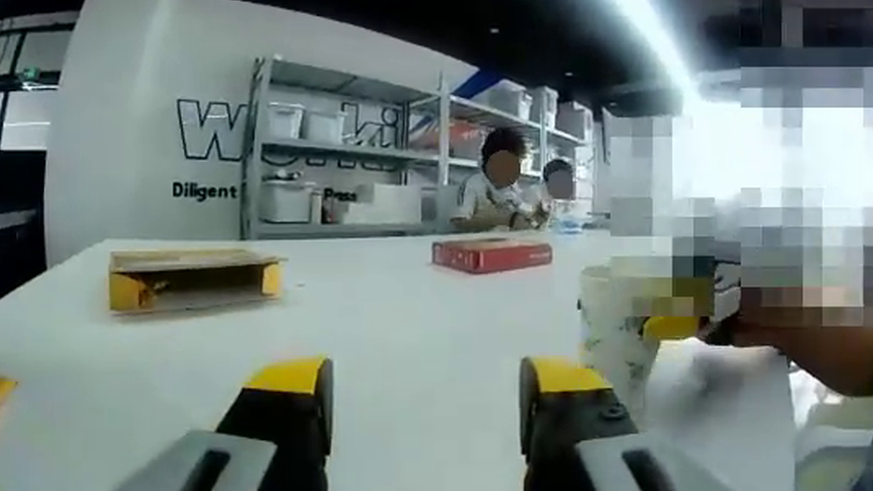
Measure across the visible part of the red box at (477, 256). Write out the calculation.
True size: about 28.2 cm
Endpoints: (431, 256), (552, 256)
Size in the image = 552 - 431 = 121 px
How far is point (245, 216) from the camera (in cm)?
228.9
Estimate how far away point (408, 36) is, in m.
3.29
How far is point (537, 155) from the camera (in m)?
3.82
